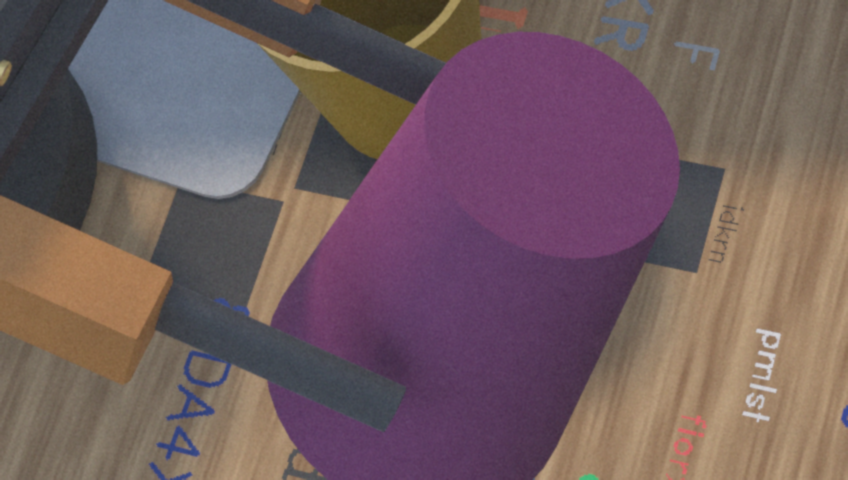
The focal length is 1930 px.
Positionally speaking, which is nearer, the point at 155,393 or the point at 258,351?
the point at 258,351

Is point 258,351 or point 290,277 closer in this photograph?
point 258,351

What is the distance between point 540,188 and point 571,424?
1.033 ft

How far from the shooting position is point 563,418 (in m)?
0.406

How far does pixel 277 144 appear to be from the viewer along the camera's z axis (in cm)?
71.7

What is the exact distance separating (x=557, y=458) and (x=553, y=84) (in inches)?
12.09

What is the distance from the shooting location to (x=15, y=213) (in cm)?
36.1

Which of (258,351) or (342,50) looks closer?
(258,351)

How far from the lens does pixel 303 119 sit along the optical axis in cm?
71.9

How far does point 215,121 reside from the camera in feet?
2.372

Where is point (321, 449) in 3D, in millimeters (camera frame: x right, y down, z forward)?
(-22, 44, 409)

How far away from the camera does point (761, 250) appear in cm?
66.4

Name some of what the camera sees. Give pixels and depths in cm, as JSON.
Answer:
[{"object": "cup", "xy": [484, 262], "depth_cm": 34.6}]

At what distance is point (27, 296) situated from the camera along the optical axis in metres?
0.355

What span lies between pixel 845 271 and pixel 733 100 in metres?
0.076

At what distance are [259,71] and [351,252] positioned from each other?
1.179ft

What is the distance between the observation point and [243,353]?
0.368m

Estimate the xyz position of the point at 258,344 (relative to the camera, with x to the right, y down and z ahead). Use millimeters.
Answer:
(-31, 20, 365)
